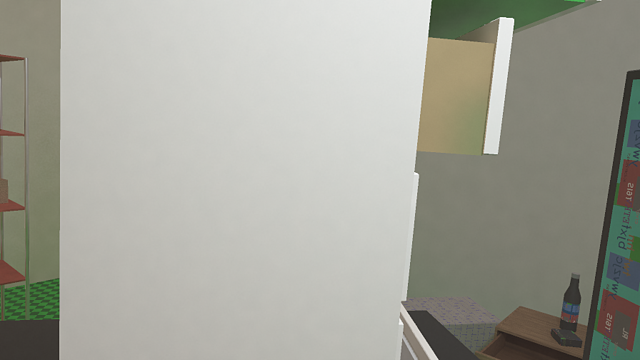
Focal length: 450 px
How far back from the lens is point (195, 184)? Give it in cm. 32.9 centimeters
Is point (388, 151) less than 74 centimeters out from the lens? Yes
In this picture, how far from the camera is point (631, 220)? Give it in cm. 40.2 centimeters
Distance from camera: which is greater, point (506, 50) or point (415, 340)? Point (415, 340)
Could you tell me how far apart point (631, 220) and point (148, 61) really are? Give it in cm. 42.0 centimeters
